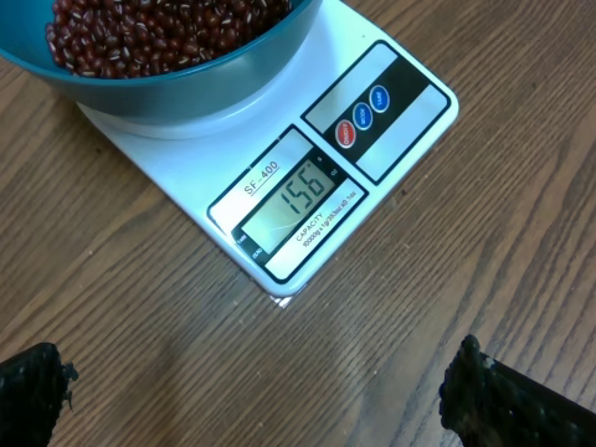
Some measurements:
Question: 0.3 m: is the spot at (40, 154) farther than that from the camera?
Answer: nope

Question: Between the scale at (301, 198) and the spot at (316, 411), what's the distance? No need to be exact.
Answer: 0.11 m

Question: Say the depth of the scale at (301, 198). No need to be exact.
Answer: 0.21 m

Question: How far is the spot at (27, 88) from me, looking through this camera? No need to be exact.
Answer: 0.24 m

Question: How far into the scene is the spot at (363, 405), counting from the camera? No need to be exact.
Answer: 0.20 m

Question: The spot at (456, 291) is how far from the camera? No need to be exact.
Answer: 0.22 m

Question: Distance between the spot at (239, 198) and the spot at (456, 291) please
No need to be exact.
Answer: 0.13 m

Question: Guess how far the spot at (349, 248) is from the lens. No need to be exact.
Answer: 0.22 m

